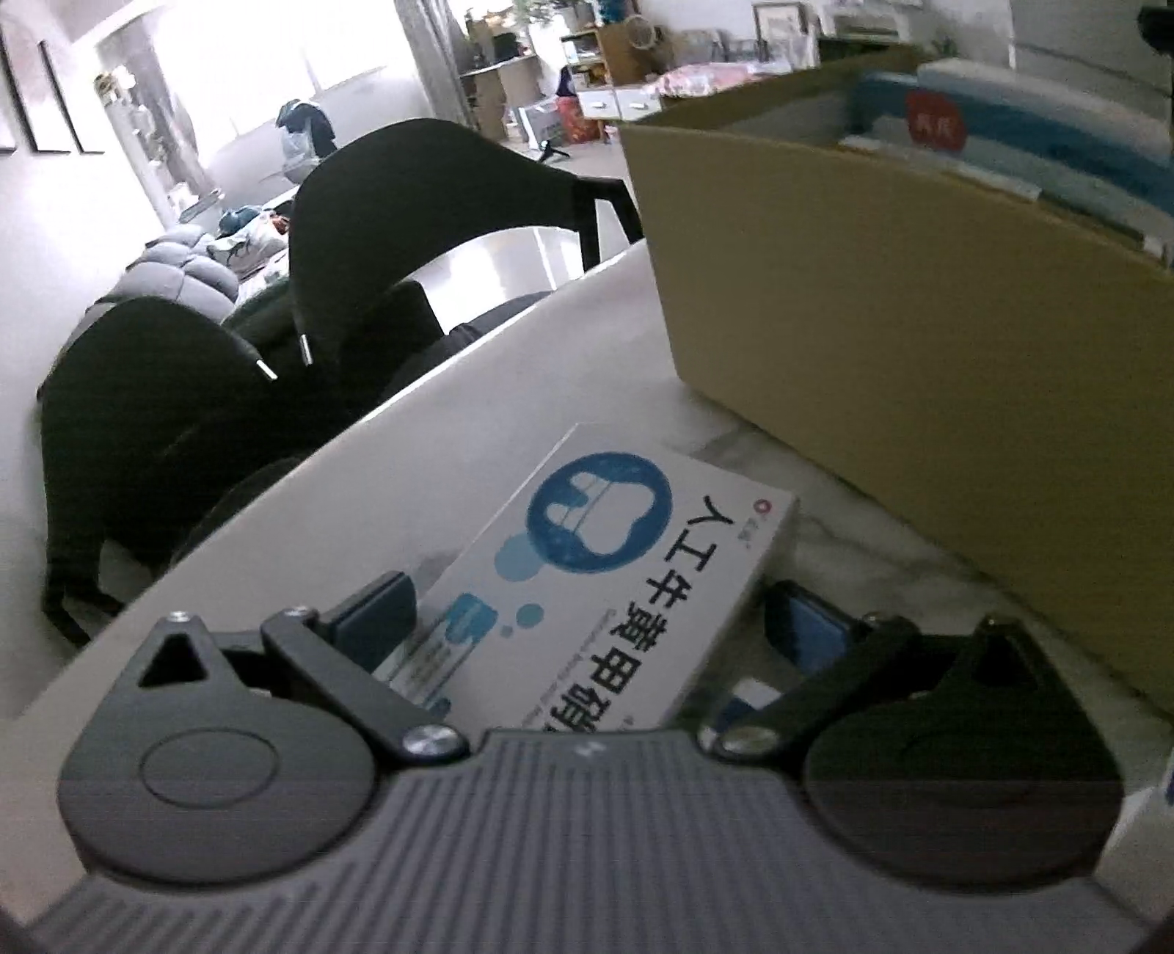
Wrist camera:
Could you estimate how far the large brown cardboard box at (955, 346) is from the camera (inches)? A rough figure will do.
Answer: approximately 4 inches
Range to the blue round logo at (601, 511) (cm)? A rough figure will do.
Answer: approximately 14 centimeters
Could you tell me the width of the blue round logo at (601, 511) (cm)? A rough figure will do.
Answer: approximately 4 centimeters
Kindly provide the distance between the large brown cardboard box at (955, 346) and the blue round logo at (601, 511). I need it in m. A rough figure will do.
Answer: approximately 0.10 meters
